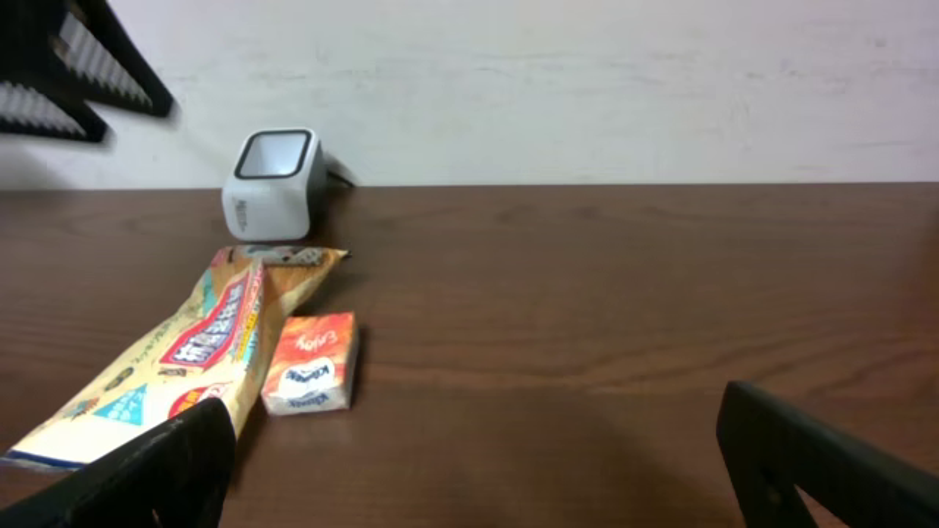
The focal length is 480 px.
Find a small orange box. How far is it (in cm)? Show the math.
Pixel: (308, 386)
Edges: (270, 363), (354, 363)
Apparent size = 354 − 270 = 84 px
True size ≈ 5.4 cm
Depth = focal length × true size ÷ apparent size = 480 × 5.4 ÷ 84 = 30.9 cm
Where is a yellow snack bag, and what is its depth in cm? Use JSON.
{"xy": [200, 358], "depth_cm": 30.1}
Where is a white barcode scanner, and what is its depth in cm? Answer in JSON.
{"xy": [275, 184], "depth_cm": 47.6}
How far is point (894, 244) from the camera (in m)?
0.452
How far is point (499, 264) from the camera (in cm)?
44.6
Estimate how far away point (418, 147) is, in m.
0.591
